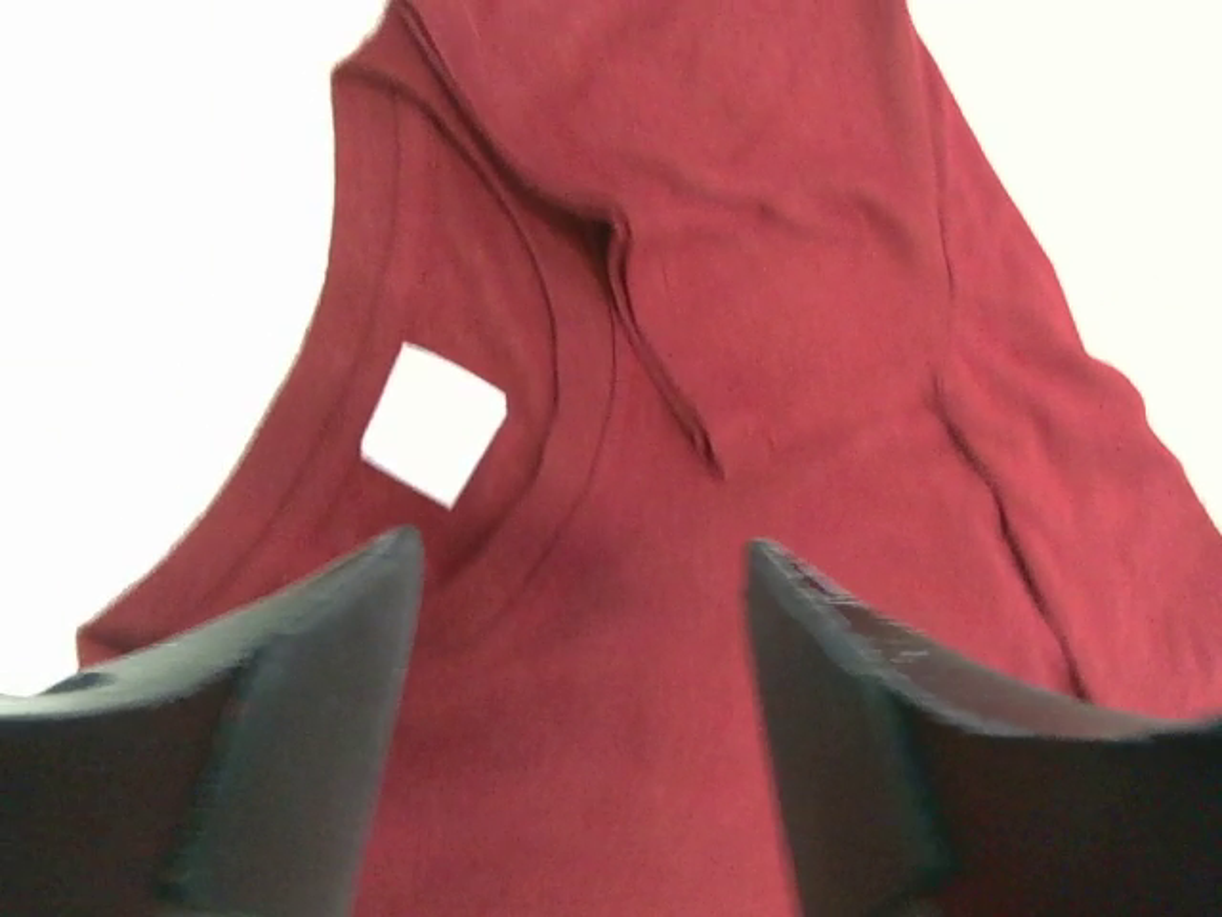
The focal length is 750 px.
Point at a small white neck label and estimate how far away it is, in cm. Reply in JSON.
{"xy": [440, 415], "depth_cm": 21.3}
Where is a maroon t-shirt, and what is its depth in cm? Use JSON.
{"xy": [722, 237], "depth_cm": 24.4}
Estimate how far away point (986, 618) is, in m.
0.326
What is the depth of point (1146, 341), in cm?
34.8
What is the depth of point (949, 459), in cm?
30.3
